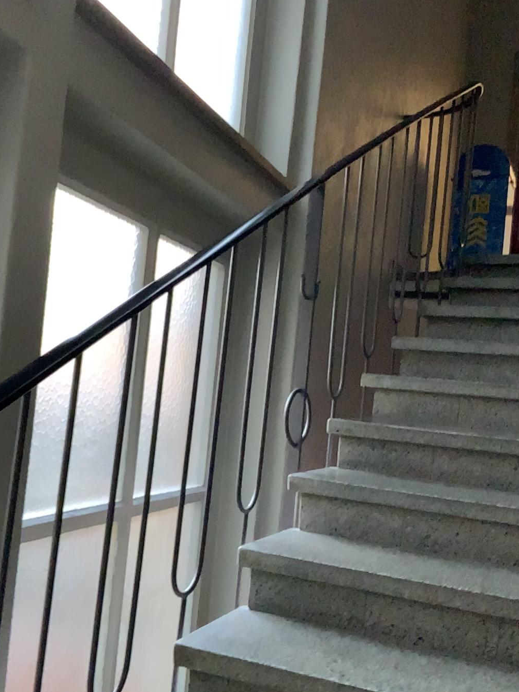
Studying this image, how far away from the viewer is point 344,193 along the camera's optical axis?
2782mm

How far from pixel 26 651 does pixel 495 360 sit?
2.01 meters

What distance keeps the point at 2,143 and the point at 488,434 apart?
176cm

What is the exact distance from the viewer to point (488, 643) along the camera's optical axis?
1882 mm

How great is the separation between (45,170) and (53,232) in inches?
21.9

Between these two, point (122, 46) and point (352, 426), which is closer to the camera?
point (122, 46)

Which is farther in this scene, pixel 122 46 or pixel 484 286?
pixel 484 286

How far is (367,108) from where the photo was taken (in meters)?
4.28

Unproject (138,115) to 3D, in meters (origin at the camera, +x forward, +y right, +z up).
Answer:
(2.06, -0.30, 0.57)

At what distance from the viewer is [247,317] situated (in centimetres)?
218

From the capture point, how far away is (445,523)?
7.43 feet

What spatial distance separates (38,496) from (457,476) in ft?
4.38

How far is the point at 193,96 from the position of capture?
7.59ft

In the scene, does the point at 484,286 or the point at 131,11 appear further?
the point at 484,286

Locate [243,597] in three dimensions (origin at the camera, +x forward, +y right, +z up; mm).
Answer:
(2473, -48, -752)

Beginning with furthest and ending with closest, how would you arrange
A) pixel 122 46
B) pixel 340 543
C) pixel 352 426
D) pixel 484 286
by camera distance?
pixel 484 286 → pixel 352 426 → pixel 340 543 → pixel 122 46

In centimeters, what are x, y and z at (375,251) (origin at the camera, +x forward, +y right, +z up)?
(314, 44, 36)

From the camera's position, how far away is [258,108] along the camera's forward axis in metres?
3.23

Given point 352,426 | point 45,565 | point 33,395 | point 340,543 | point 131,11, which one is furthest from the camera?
point 352,426

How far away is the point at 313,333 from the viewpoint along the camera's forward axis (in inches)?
106

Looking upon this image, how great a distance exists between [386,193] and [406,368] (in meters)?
0.68

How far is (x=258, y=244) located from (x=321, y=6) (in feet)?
5.11

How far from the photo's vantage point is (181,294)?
192cm
